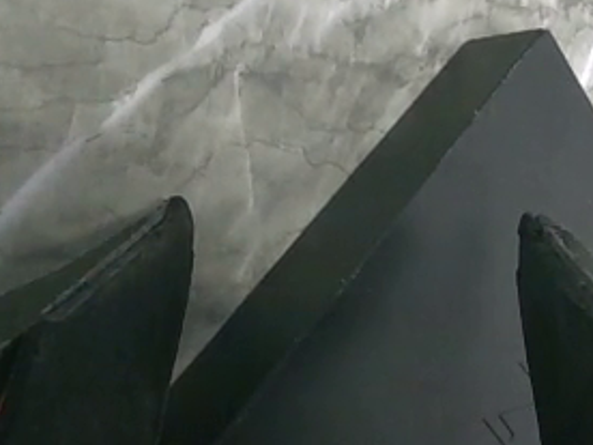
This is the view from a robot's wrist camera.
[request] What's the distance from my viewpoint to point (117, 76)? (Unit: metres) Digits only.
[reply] 0.151
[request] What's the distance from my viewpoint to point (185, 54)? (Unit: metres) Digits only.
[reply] 0.157
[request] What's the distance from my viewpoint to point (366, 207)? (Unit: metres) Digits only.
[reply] 0.163
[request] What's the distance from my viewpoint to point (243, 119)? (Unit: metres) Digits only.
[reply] 0.164
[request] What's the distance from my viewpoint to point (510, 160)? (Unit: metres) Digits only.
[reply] 0.168
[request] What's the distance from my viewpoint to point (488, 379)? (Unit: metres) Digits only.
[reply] 0.165
